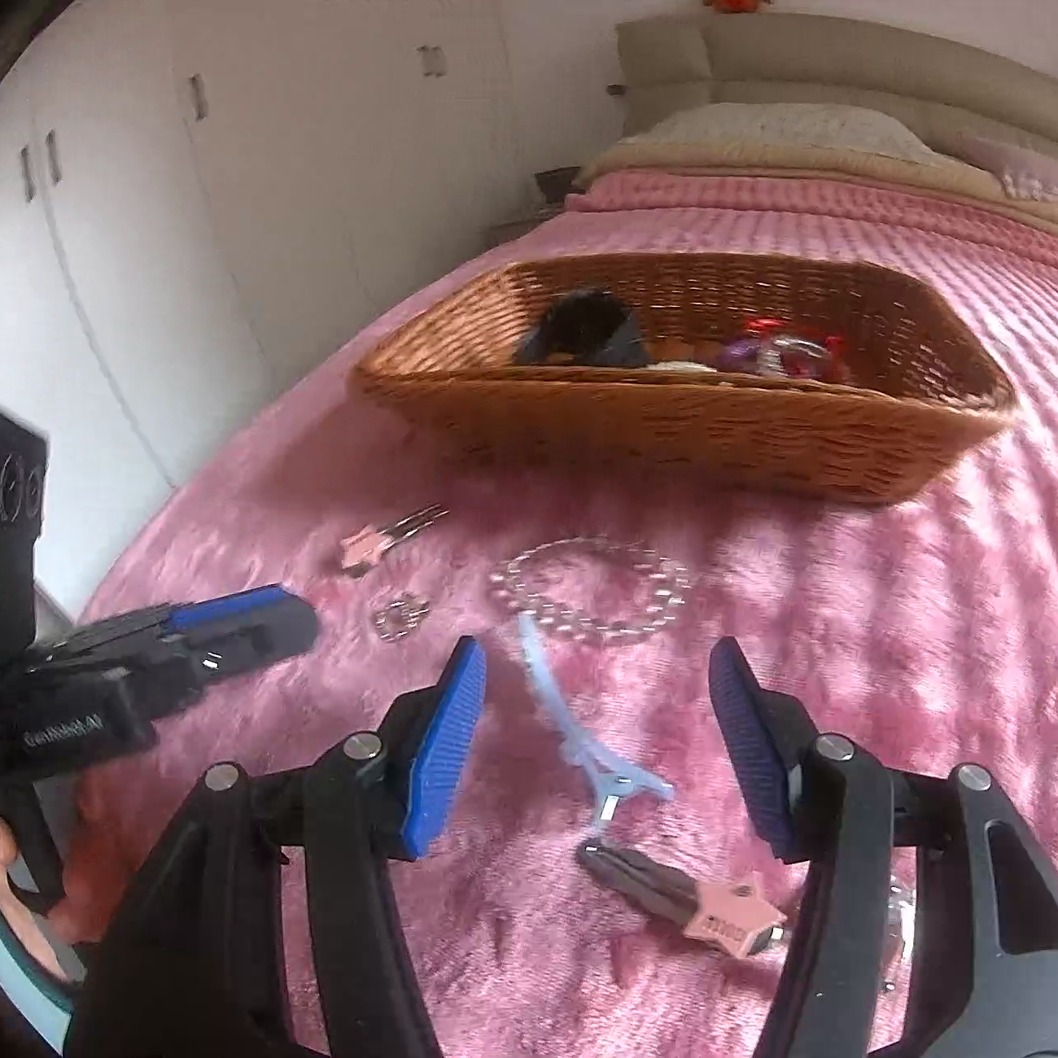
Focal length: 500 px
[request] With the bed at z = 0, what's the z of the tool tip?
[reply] 2.3 centimeters
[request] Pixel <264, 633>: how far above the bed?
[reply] 4.4 centimeters
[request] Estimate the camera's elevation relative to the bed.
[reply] 13.9 centimeters
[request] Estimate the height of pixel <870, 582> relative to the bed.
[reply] 0.0 centimeters
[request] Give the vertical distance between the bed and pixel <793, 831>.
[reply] 5.6 centimeters
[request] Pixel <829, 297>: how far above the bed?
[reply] 3.9 centimeters
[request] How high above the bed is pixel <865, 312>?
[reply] 3.3 centimeters
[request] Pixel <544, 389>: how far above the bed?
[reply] 5.9 centimeters
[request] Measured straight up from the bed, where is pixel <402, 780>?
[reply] 6.5 centimeters
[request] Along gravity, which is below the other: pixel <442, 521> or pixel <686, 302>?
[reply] pixel <442, 521>
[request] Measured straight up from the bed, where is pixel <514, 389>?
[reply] 5.9 centimeters
